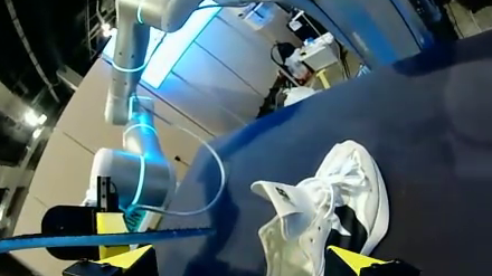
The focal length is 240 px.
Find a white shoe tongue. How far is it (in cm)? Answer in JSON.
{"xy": [294, 208], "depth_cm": 21.1}
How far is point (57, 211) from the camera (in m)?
0.213
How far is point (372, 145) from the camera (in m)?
0.338
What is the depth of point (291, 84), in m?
2.573
